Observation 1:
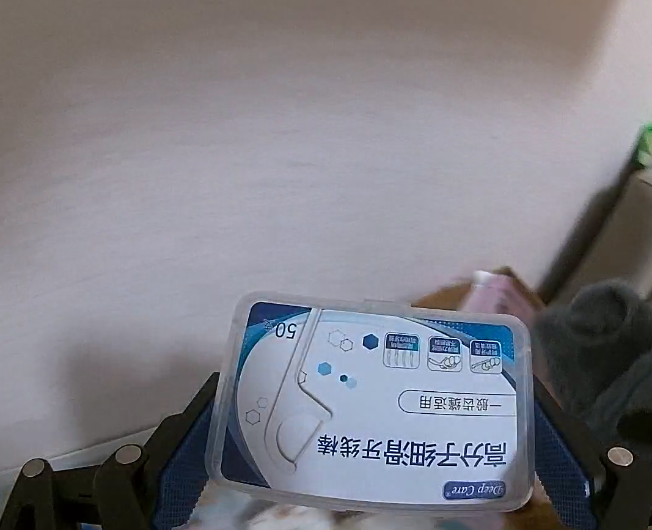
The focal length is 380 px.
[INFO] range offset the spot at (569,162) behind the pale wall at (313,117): 144 millimeters
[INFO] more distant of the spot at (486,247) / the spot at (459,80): the spot at (486,247)
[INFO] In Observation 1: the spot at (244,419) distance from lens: 91 millimeters
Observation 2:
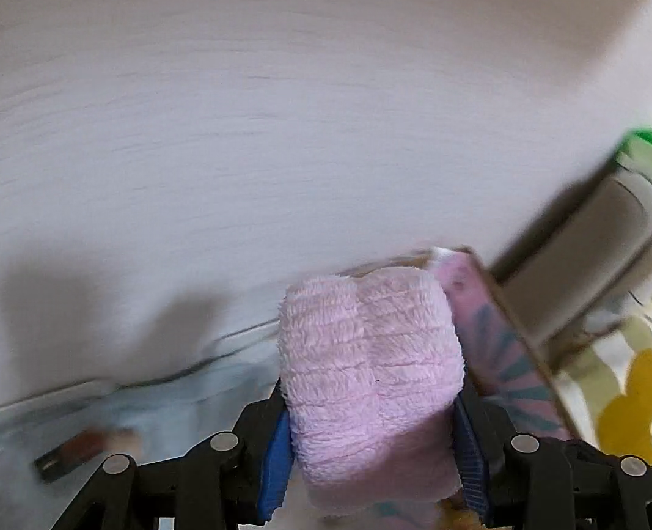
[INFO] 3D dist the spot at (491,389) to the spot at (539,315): 249 millimeters
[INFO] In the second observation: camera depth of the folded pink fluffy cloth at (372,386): 96 millimeters
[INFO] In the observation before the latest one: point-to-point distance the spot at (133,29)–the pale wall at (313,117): 101 millimeters
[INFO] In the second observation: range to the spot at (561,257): 484 millimeters
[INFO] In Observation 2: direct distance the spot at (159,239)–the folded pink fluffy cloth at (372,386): 157 millimeters
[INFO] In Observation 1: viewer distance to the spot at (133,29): 115 millimeters
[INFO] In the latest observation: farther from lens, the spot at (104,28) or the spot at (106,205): the spot at (106,205)
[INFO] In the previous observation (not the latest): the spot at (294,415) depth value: 90 millimeters
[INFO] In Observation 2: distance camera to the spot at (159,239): 200 millimeters
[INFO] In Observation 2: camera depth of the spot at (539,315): 531 millimeters
